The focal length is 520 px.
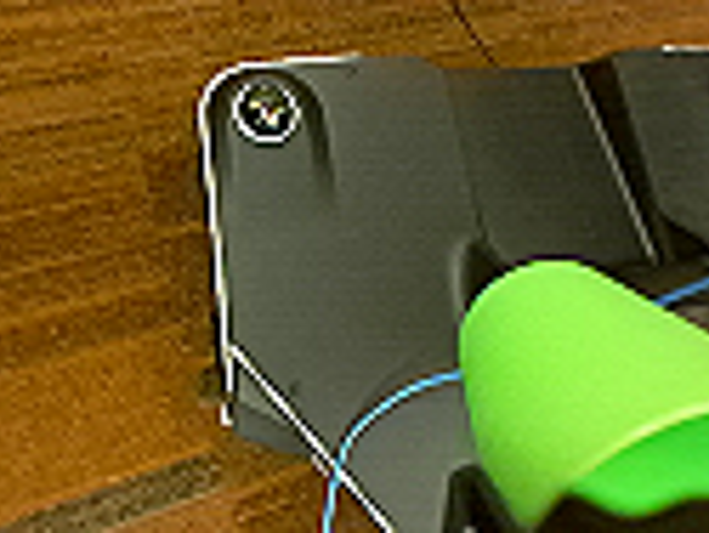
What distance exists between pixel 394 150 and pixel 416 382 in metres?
0.204

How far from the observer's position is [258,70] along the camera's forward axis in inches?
18.18

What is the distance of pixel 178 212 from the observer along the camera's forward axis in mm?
706

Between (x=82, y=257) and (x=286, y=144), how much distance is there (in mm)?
383

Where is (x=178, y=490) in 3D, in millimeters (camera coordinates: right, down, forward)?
(-217, 280, 663)

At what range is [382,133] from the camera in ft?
1.512

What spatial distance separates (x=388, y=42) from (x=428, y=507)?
66.3 cm

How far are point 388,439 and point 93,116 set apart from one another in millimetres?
590

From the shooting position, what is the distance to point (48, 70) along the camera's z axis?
28.18 inches

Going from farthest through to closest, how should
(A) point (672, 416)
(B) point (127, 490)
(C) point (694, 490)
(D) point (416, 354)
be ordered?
(B) point (127, 490), (D) point (416, 354), (C) point (694, 490), (A) point (672, 416)

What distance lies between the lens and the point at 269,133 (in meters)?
0.444

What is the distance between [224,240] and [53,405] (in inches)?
15.73

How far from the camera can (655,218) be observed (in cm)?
49.2

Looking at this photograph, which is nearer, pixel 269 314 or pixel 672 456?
pixel 672 456

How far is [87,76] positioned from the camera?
2.363ft

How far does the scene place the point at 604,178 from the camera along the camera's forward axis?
52.6cm

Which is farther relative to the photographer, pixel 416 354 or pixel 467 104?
pixel 467 104

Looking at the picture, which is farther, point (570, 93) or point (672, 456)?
point (570, 93)

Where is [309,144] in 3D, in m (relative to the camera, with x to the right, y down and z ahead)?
(-0.038, -0.106, 0.451)

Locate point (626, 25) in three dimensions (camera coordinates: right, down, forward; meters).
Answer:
(0.472, -0.419, 0.851)

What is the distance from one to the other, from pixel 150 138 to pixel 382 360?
0.490 metres

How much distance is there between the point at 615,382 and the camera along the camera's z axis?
10.2 cm

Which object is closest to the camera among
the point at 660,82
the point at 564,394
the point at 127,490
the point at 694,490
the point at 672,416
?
the point at 672,416
